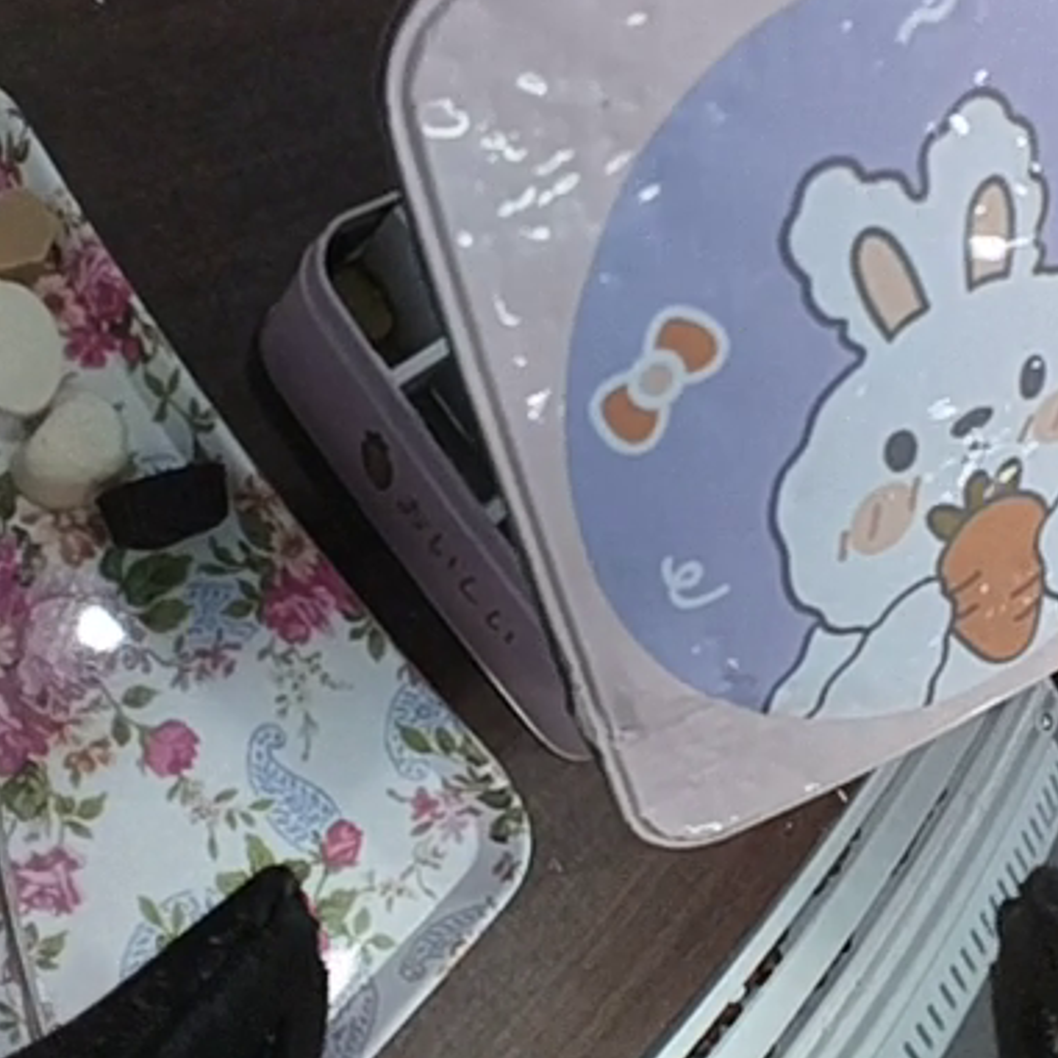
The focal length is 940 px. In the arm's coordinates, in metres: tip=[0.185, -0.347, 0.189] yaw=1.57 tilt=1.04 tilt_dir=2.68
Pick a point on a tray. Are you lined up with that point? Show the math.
Tray: pixel (248, 728)
Going straight down, the gripper lands at: (267, 869)
Error right in the image ≈ -0.009 m
Error up in the image ≈ 0.038 m
Image right, in the arm's axes = (cos(yaw), sin(yaw)) = (cos(1.57), sin(1.57)) = (0.001, 1.000)
Image up, in the arm's axes = (-sin(yaw), cos(yaw)) = (-1.000, 0.001)
Move = error right × image right + error up × image up = -0.009 × (0.001, 1.000) + 0.038 × (-1.000, 0.001) = (-0.038, -0.009) m
Goal = tip + move = (0.185, -0.347) + (-0.038, -0.009) = (0.147, -0.356) m
Length of the move = √((-0.038)² + (-0.009)²) = 0.039 m
Lined up (within 0.02 m)? 0.039 ≥ 0.02, so no
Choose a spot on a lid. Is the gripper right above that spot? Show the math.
Lid: pixel (834, 187)
Going straight down, the gripper lands at: (267, 869)
Error right in the image ≈ 0.022 m
Error up in the image ≈ 0.104 m
Image right, in the arm's axes = (cos(yaw), sin(yaw)) = (cos(1.57), sin(1.57)) = (0.001, 1.000)
Image up, in the arm's axes = (-sin(yaw), cos(yaw)) = (-1.000, 0.001)
Move = error right × image right + error up × image up = 0.022 × (0.001, 1.000) + 0.104 × (-1.000, 0.001) = (-0.104, 0.022) m
Goal = tip + move = (0.185, -0.347) + (-0.104, 0.022) = (0.081, -0.325) m
Length of the move = √((-0.104)² + 0.022²) = 0.106 m
Lined up (within 0.02 m)? 0.106 ≥ 0.02, so no
